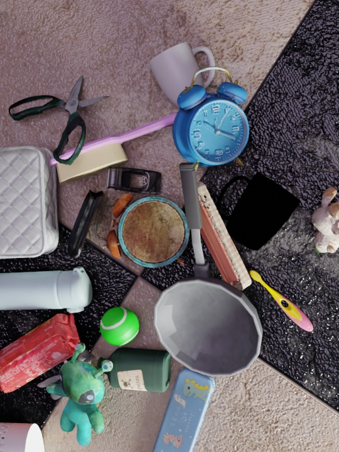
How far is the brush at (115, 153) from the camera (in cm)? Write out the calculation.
Edges: (57, 164), (171, 124)
Real span across the line of sight ~ 19.9 cm
Span in pixels = sqrt((171 - 57)**2 + (164 - 124)**2) = 121 px
Focal length ~ 580 px
Distance = focal length * real span / span in pixels = 580 * 19.9 / 121 = 95.4 cm
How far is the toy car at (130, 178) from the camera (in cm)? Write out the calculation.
Edges: (107, 177), (161, 183)
Real span across the line of sight ~ 9.0 cm
Span in pixels = sqrt((161 - 107)**2 + (183 - 177)**2) = 54 px
Distance = focal length * real span / span in pixels = 580 * 9.0 / 54 = 96.7 cm
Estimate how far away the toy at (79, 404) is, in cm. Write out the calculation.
Edges: (113, 366), (60, 421)
Real span across the line of sight ~ 12.8 cm
Span in pixels = sqrt((113 - 60)**2 + (421 - 366)**2) = 76 px
Distance = focal length * real span / span in pixels = 580 * 12.8 / 76 = 97.7 cm
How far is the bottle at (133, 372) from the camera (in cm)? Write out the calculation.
Edges: (96, 366), (170, 371)
Real span across the line of sight ~ 12.4 cm
Span in pixels = sqrt((170 - 96)**2 + (371 - 366)**2) = 74 px
Distance = focal length * real span / span in pixels = 580 * 12.4 / 74 = 97.2 cm
